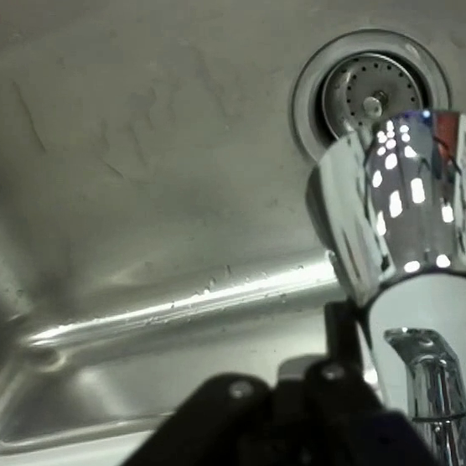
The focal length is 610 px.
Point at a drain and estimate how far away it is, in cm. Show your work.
Pixel: (372, 77)
Endpoints: (292, 112), (432, 57)
Apparent size = √((432 − 292)² + (112 − 57)²) = 150 px
Actual size ≈ 10.6 cm
Depth = focal length × actual size ÷ apparent size = 610 × 10.6 ÷ 150 = 43.1 cm
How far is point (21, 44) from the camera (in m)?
0.44
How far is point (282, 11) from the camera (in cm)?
41.4
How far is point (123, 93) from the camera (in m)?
0.45
